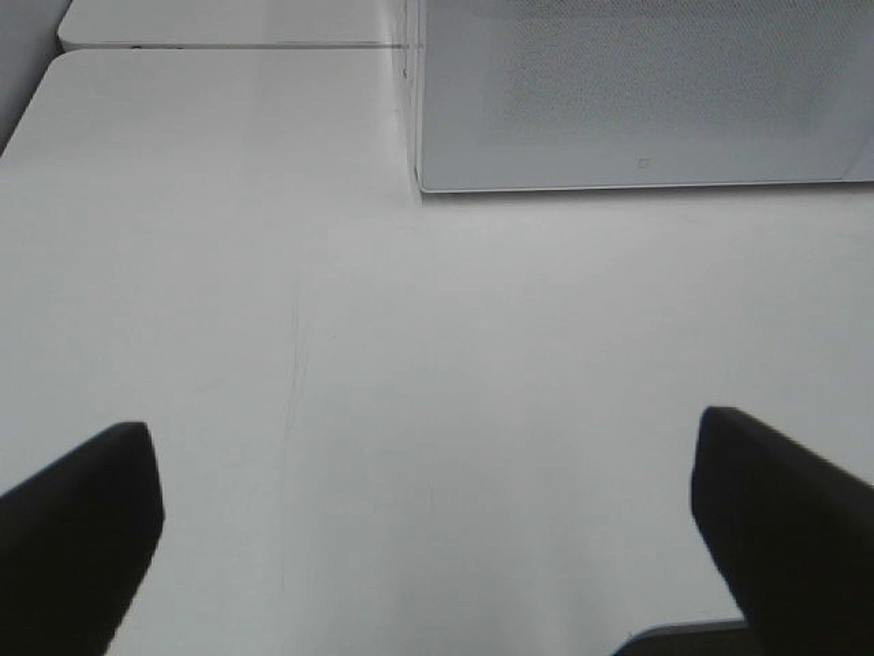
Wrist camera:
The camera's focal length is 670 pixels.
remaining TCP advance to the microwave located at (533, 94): 41.3cm
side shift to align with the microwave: Right: 7.8cm
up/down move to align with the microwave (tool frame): Up: 3.6cm
